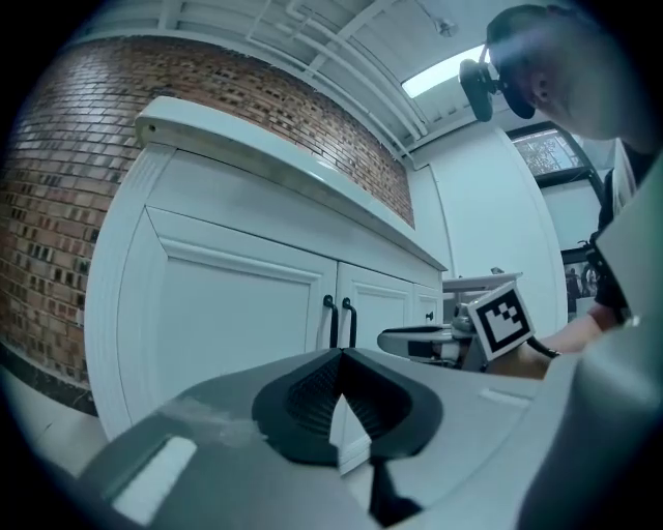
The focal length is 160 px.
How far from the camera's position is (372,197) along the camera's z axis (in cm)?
30.1

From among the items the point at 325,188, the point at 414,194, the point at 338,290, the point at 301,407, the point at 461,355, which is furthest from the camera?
the point at 414,194

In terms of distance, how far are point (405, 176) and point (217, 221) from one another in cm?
225.3

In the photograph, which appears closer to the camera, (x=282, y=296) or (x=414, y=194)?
(x=282, y=296)

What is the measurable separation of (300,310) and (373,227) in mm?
235

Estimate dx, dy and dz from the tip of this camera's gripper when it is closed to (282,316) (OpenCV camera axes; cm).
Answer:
(-7.8, 1.3, 9.0)

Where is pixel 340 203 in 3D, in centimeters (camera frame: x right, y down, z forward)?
(1.1, -11.3, 26.5)

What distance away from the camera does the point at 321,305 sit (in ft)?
0.790

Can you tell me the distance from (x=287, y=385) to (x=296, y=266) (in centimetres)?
17.7

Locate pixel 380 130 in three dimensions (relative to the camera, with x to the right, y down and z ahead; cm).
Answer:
(56.7, -167.0, 151.7)

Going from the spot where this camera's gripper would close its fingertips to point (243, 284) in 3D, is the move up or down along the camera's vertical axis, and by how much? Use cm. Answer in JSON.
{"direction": "up", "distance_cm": 3.2}

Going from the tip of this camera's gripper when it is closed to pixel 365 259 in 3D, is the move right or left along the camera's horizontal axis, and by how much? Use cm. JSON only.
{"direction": "right", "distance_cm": 5.6}

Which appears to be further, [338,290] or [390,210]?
[390,210]

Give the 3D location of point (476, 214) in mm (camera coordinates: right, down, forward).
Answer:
(1351, -499, 1150)

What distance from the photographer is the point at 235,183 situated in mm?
177

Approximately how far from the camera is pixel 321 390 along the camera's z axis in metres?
0.075

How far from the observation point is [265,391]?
0.052m

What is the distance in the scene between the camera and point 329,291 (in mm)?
255

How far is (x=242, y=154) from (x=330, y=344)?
0.299 meters

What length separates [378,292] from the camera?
0.333 m

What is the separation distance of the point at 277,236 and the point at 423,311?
499 millimetres

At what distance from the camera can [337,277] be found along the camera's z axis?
270 mm

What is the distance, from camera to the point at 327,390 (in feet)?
0.267

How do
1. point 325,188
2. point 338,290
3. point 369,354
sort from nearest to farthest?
point 369,354 → point 325,188 → point 338,290

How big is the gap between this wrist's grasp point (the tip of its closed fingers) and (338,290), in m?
0.156

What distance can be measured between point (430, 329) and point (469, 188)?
1825 millimetres

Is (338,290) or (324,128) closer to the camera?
(338,290)
